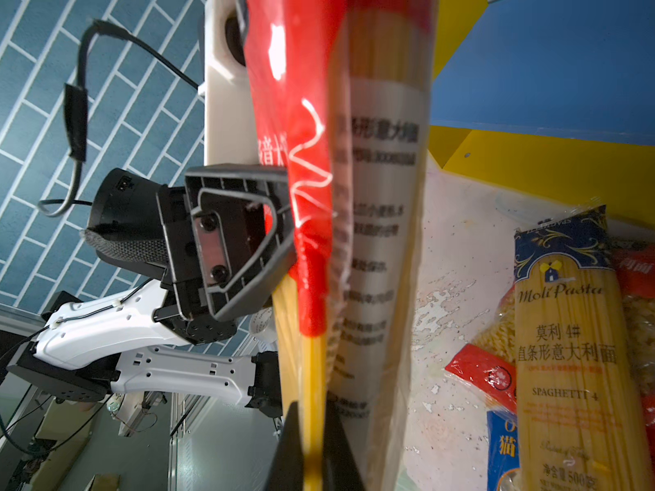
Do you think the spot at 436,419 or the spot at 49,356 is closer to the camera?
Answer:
spot at 49,356
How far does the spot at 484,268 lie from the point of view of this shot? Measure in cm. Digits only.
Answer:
43.4
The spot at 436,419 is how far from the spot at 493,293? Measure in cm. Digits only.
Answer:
18.0
